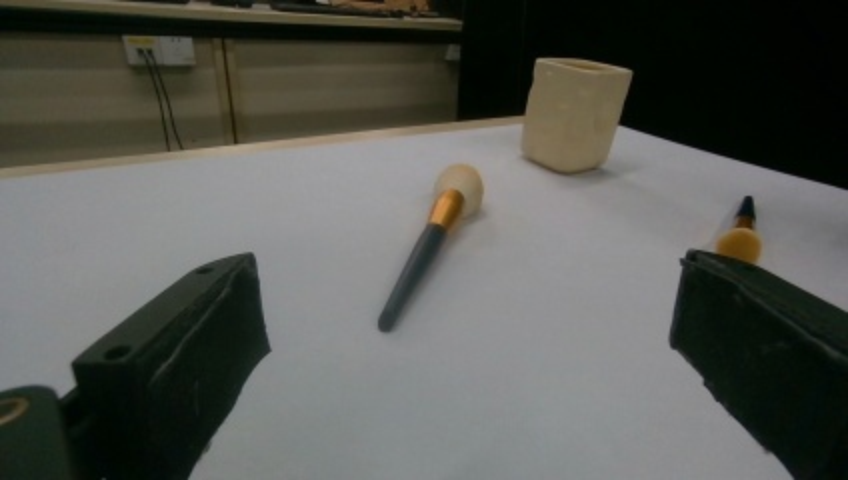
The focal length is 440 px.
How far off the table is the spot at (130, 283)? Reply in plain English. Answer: Its height is 0.000 m.
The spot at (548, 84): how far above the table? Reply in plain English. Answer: Its height is 0.090 m.
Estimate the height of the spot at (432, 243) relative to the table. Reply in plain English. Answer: Its height is 0.016 m.
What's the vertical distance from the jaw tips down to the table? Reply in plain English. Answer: I'd estimate 0.096 m.
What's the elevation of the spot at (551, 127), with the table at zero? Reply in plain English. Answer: It's 0.049 m up.
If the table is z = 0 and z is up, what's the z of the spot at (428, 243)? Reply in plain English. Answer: It's 0.016 m up.
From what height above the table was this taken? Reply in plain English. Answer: The camera is at 0.157 m.
